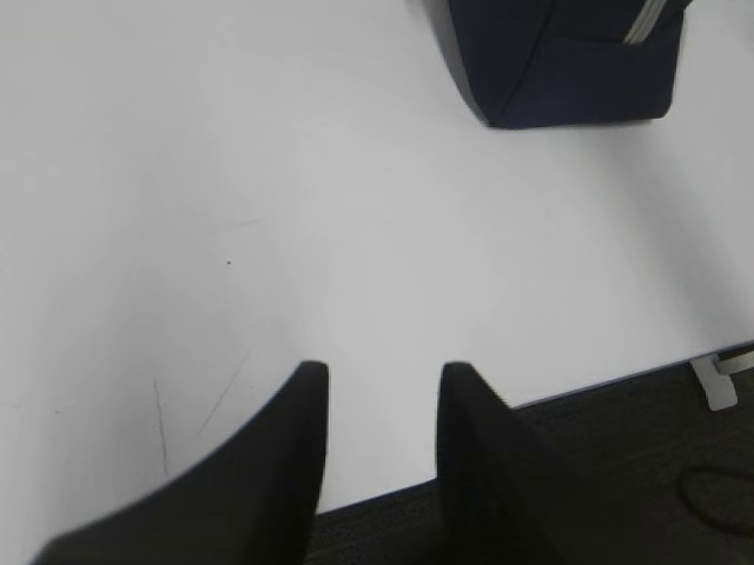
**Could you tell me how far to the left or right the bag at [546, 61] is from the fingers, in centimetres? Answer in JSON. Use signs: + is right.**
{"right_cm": 10.4}

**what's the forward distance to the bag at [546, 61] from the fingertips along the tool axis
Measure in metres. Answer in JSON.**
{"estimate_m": 0.297}

